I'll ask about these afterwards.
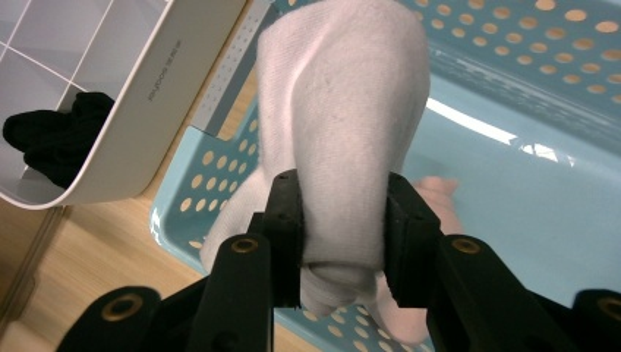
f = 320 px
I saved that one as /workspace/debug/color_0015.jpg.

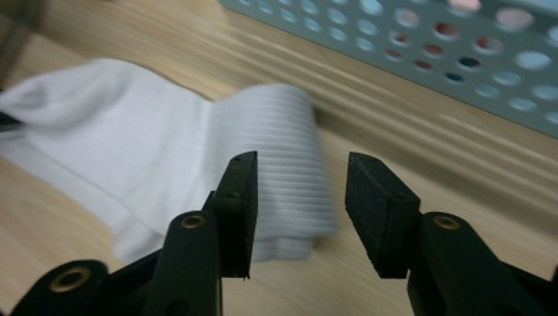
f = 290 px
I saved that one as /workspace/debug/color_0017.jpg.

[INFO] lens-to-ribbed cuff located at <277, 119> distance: 158 millimetres.
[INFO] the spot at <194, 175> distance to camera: 178 millimetres.
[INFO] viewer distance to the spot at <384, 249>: 75 millimetres.
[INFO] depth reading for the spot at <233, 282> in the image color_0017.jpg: 163 millimetres.
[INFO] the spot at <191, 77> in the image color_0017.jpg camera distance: 188 millimetres.
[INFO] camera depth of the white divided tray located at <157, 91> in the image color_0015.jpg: 211 millimetres.
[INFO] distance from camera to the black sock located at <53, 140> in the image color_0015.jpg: 199 millimetres.
